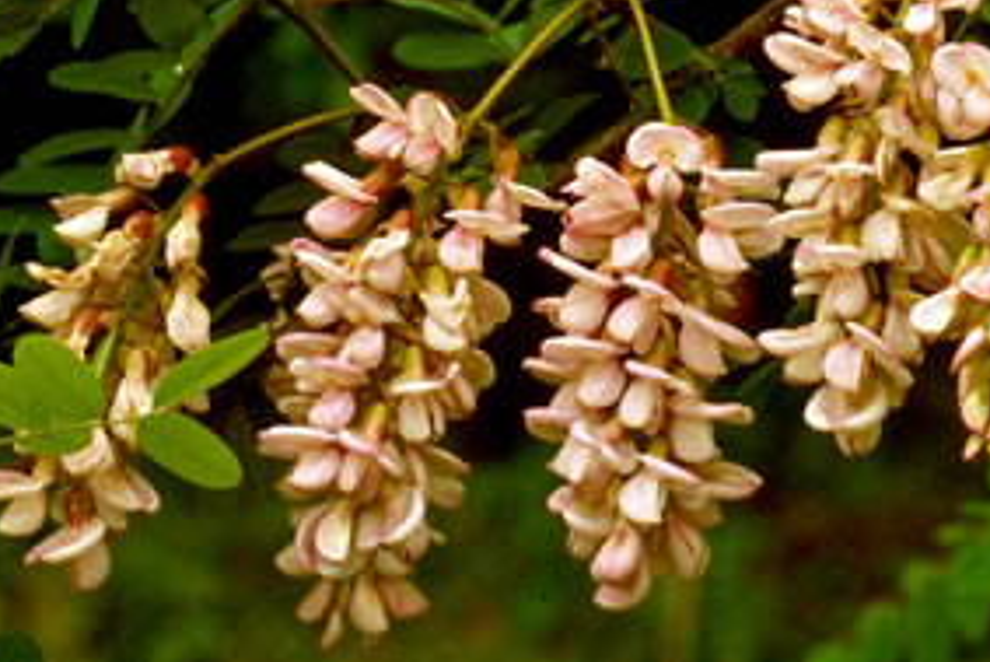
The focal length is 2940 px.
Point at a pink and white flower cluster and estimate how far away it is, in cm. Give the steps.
Position in the image: (386, 359)
Edge pixels: (337, 639), (428, 99)
Size in pixels = √((428 - 337)² + (639 - 99)²) = 548 px
Actual size ≈ 11.4 cm
Distance = focal length · actual size / size in pixels = 2940 · 11.4 / 548 = 61.2 cm
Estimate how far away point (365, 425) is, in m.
0.611
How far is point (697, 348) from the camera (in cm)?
60.4
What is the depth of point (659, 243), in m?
0.615
